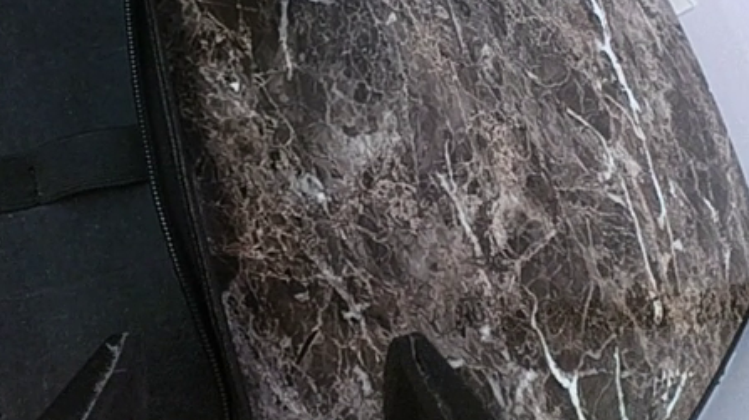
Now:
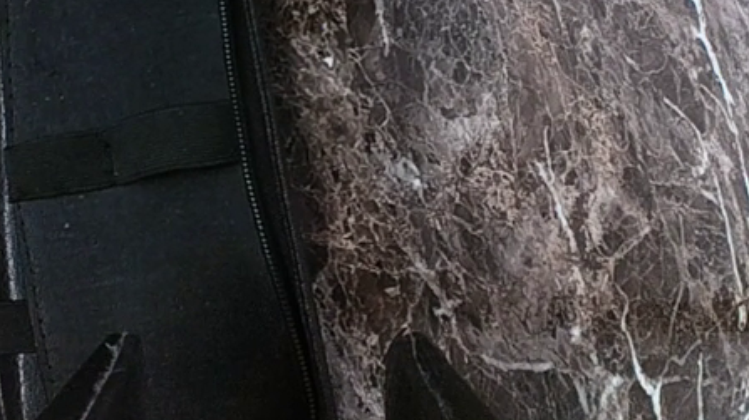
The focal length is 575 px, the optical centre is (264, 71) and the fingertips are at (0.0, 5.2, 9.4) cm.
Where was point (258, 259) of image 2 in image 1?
[169, 268]
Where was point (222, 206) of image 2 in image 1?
[135, 221]
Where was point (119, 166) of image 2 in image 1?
[42, 187]
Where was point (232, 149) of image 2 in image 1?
[142, 169]
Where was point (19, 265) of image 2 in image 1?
out of view
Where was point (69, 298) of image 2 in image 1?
[2, 309]
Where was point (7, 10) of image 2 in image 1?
out of view
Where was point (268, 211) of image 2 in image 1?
[177, 224]
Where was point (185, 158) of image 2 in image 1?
[101, 177]
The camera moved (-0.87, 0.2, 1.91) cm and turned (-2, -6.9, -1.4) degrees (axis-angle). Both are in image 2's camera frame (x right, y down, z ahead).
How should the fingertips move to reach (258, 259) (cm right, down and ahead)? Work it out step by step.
Match in image 1: (169, 268)
Lens distortion: too large to triangulate
Depth ≈ 16.1 cm
Right of the camera ≈ -0.2 cm
Down from the camera ≈ 5.5 cm
Offset = (right, down, depth) - fingertips = (-0.2, 5.5, 16.1) - (0.0, 5.2, 9.4) = (-0.2, 0.3, 6.7) cm
Between the fingers? no
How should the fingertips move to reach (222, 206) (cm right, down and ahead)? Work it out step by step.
Match in image 1: (135, 221)
Lens distortion: too large to triangulate
Depth ≈ 16.6 cm
Right of the camera = (x - centre x) · depth / focal length = (222 - 264) · 16.6 / 575 = -1.2 cm
Down from the camera = (y - centre y) · depth / focal length = (206 - 71) · 16.6 / 575 = 3.9 cm
Offset = (right, down, depth) - fingertips = (-1.2, 3.9, 16.6) - (0.0, 5.2, 9.4) = (-1.2, -1.3, 7.2) cm
Between the fingers? no
